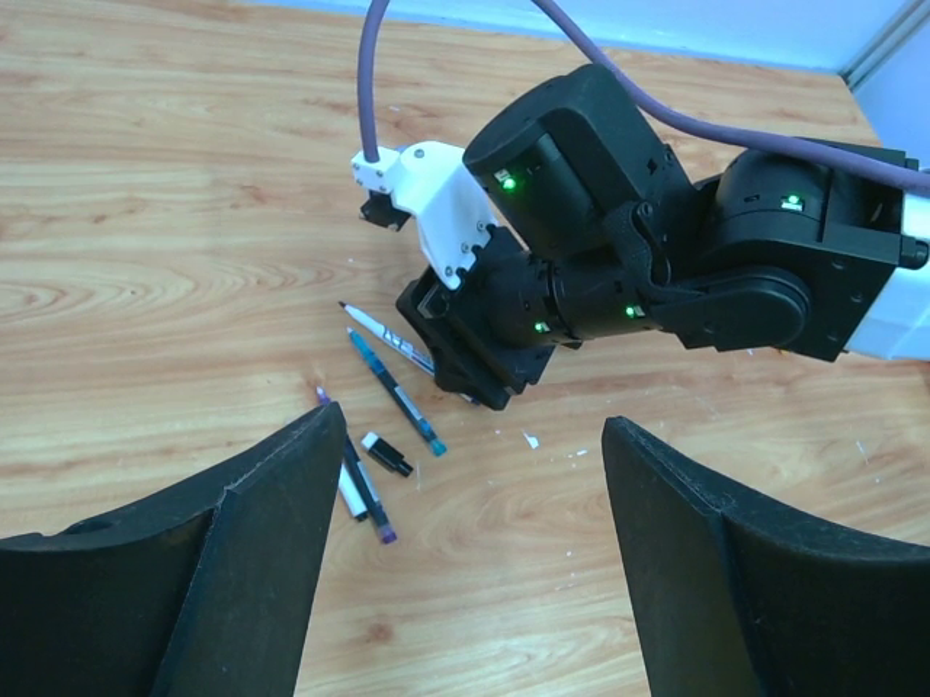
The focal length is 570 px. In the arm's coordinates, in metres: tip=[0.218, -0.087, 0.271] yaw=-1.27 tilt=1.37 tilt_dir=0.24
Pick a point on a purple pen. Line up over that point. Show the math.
Purple pen: pixel (364, 487)
Where the gripper would land: (368, 561)
Gap right in the picture ≈ -0.010 m
Gap up in the picture ≈ 0.046 m
Picture right, in the arm's axes = (cos(yaw), sin(yaw)) = (cos(-1.27), sin(-1.27)) = (0.296, -0.955)
Picture up, in the arm's axes = (-sin(yaw), cos(yaw)) = (0.955, 0.296)
Move = gap right · picture right + gap up · picture up = -0.010 · (0.296, -0.955) + 0.046 · (0.955, 0.296) = (0.041, 0.023) m
New position = tip + move = (0.218, -0.087) + (0.041, 0.023) = (0.259, -0.064) m
Length of the move = √(0.041² + 0.023²) = 0.047 m
Lined up to begin with (within 0.02 m)? 0.047 ≥ 0.02, so no
